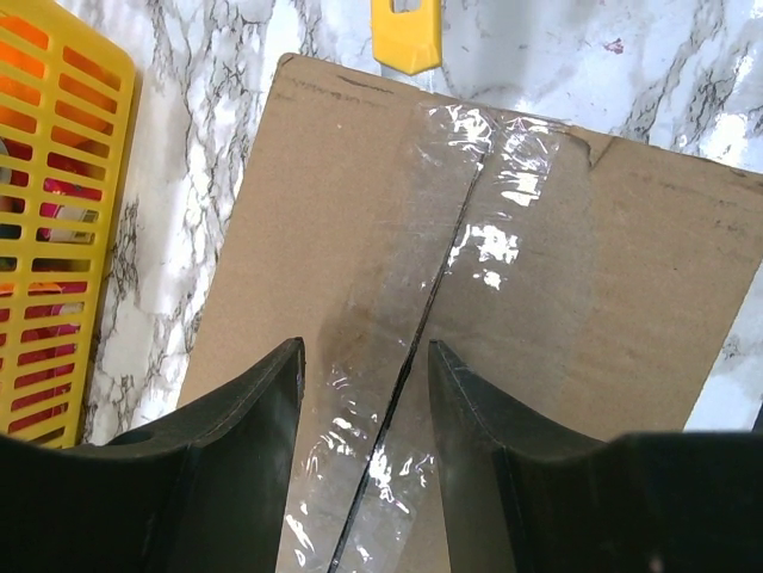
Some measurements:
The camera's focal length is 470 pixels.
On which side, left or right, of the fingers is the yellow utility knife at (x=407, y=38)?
Looks like right.
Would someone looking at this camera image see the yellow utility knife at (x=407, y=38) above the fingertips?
Yes.
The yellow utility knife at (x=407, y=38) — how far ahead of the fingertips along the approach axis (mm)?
Still 71 millimetres.
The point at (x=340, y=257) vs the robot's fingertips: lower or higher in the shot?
The point at (x=340, y=257) is higher in the shot.
